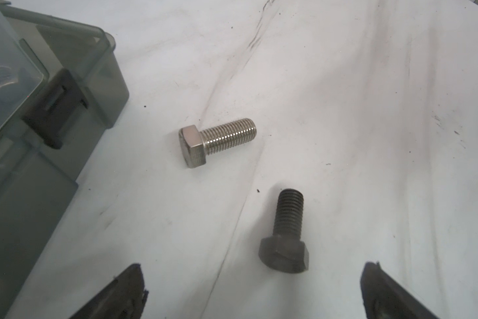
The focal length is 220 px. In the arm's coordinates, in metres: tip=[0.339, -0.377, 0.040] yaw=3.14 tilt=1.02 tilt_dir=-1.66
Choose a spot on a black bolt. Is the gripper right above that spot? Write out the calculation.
Black bolt: at (284, 232)
Spot straight below the gripper: (244, 282)
Gap right in the picture ≈ 0.020 m
Gap up in the picture ≈ 0.021 m
Picture right, in the arm's axes = (cos(yaw), sin(yaw)) = (cos(3.14), sin(3.14)) = (-1.000, 0.002)
Picture up, in the arm's axes = (-sin(yaw), cos(yaw)) = (-0.002, -1.000)
Move = gap right × picture right + gap up × picture up = 0.020 × (-1.000, 0.002) + 0.021 × (-0.002, -1.000) = (-0.020, -0.021) m
Goal = tip + move = (0.339, -0.377) + (-0.020, -0.021) = (0.319, -0.398) m
Distance to move = √((-0.020)² + (-0.021)²) = 0.029 m
Lined up (within 0.02 m)? 0.029 ≥ 0.02, so no
